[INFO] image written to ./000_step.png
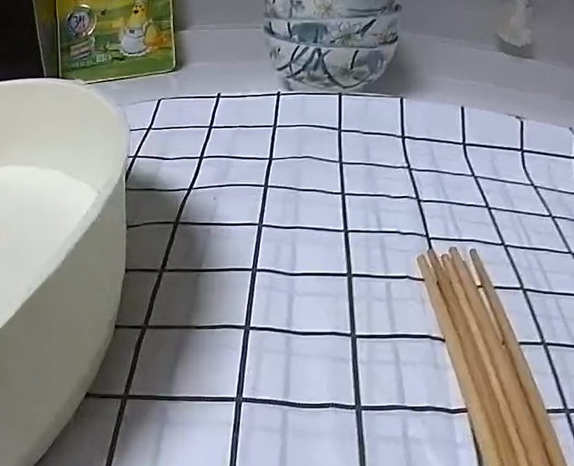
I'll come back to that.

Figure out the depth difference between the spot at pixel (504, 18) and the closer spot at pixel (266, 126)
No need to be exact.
11 centimeters farther.
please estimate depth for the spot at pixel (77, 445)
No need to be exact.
Roughly 17 centimeters.
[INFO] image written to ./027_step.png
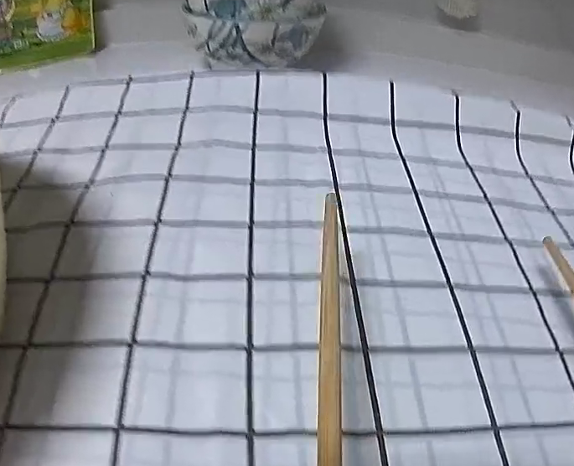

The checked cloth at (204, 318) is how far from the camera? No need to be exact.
Around 21 centimeters.
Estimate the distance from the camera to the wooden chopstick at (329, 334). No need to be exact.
Close to 17 centimeters.
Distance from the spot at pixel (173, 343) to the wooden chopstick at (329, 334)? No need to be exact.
Looks like 7 centimeters.
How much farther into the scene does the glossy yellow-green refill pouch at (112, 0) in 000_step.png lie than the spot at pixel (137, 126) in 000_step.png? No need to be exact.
10 centimeters.
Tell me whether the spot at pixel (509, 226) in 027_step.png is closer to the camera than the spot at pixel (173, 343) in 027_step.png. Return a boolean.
false
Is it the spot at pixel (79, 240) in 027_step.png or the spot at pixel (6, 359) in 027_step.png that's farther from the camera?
Probably the spot at pixel (79, 240) in 027_step.png.
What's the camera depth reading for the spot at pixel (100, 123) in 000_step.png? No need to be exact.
Roughly 24 centimeters from the viewpoint.
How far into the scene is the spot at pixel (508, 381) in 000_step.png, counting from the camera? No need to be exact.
Roughly 19 centimeters.
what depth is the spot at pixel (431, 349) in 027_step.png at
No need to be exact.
Depth: 20 centimeters.
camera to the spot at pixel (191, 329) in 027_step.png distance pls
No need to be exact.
20 centimeters from the camera.
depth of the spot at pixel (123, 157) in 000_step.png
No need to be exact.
Somewhere near 19 centimeters.
